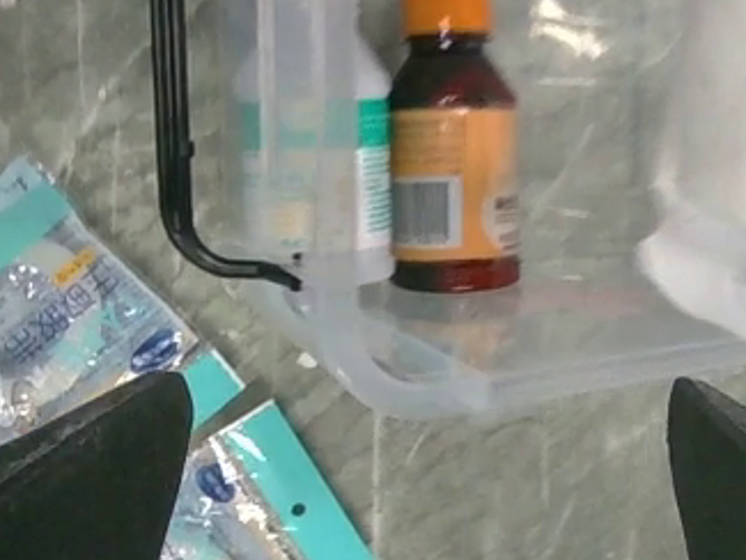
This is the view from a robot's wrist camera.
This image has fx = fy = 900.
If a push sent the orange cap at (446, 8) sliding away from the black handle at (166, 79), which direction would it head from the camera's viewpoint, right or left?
right
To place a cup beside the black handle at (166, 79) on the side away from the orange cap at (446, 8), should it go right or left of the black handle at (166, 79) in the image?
left
